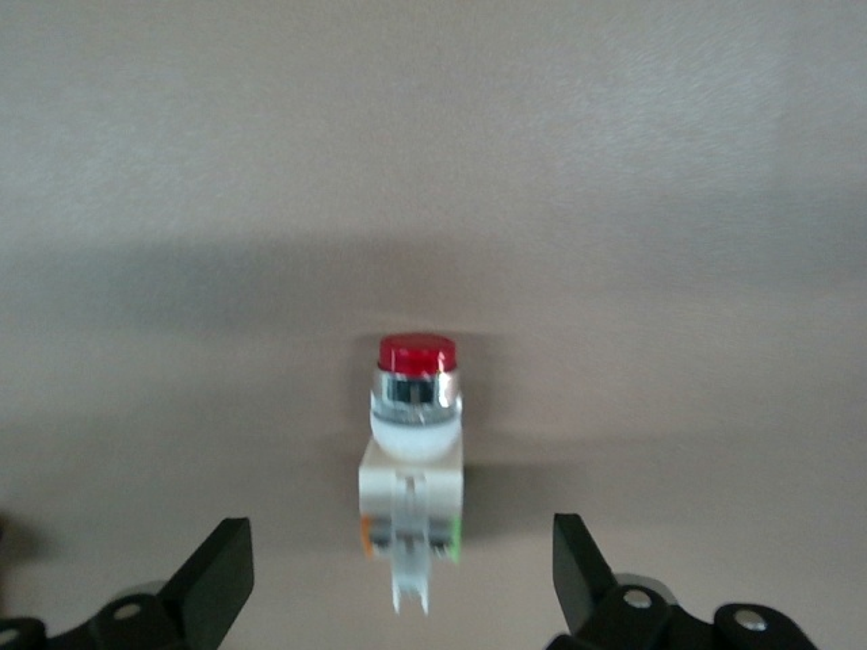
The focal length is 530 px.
How far sideways, vertically and forward or back is the button at column 413, row 447 from the tool tip?
[A] 0.003 m to the right, 0.029 m up, 0.008 m back
[B] 0.003 m to the right, 0.029 m down, 0.008 m back
[A] 0.003 m to the right, 0.029 m up, 0.008 m back
